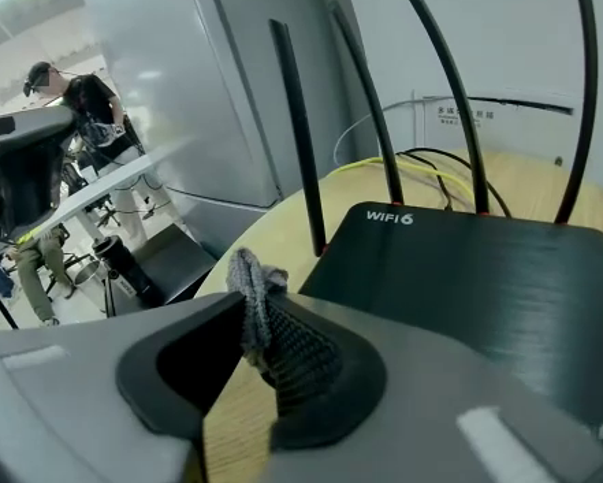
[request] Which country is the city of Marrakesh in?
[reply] Marrakesh is in Morocco.
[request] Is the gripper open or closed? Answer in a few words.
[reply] Mostly closed, pinching something
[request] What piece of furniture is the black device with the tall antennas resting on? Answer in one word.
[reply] Table
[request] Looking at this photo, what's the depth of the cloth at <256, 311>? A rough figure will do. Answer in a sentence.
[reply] The camera sees the cloth at <256, 311> at a depth of 104 mm.
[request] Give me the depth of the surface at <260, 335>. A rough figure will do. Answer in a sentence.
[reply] As far as I can tell, the surface at <260, 335> is 103 mm from the camera.
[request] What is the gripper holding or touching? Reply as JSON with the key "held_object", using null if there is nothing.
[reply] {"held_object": "grey cloth"}
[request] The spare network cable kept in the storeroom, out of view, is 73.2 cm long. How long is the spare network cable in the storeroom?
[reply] The spare network cable in the storeroom is 73.2 cm long.
